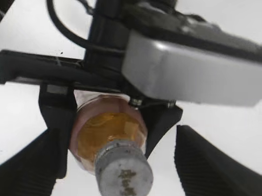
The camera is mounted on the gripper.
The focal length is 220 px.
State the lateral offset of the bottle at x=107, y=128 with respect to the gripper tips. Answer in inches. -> Left by 0.3 in.
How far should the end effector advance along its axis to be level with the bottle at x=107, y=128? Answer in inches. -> 0.9 in.
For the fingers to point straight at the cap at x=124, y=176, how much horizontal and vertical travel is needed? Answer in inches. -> Right by 0.1 in, down by 0.3 in.
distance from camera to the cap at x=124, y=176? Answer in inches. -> 4.3 in.
